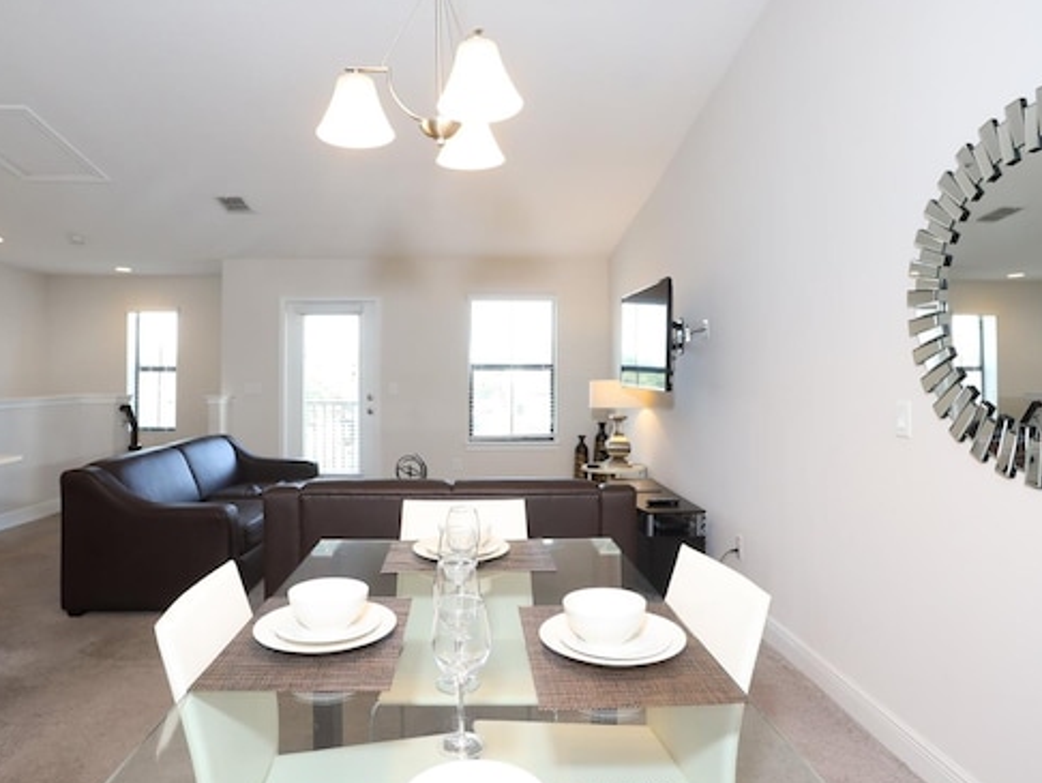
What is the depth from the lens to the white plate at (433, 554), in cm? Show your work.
Edge pixels: (411, 549), (510, 551)
Physical size across the line of sight ≈ 28.1 cm
Size in pixels = sqrt((510 - 411)^2 + (551 - 549)^2) = 99 px
Focal length ≈ 640 px
Distance = focal length * physical size / size in pixels = 640 * 28.1 / 99 = 181.7 cm
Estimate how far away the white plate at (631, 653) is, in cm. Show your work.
Edge pixels: (539, 638), (688, 638)
Physical size across the line of sight ≈ 26.5 cm
Size in pixels = 688 - 539 = 149 px
Distance = focal length * physical size / size in pixels = 640 * 26.5 / 149 = 113.8 cm
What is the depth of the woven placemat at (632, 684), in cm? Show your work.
Edge pixels: (536, 693), (736, 684)
Physical size across the line of sight ≈ 32.5 cm
Size in pixels = sqrt((736 - 536)^2 + (693 - 684)^2) = 200 px
Distance = focal length * physical size / size in pixels = 640 * 32.5 / 200 = 104.0 cm
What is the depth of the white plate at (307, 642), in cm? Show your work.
Edge pixels: (251, 632), (397, 625)
Physical size across the line of sight ≈ 26.7 cm
Size in pixels = sqrt((397 - 251)^2 + (632 - 625)^2) = 146 px
Distance = focal length * physical size / size in pixels = 640 * 26.7 / 146 = 117.0 cm
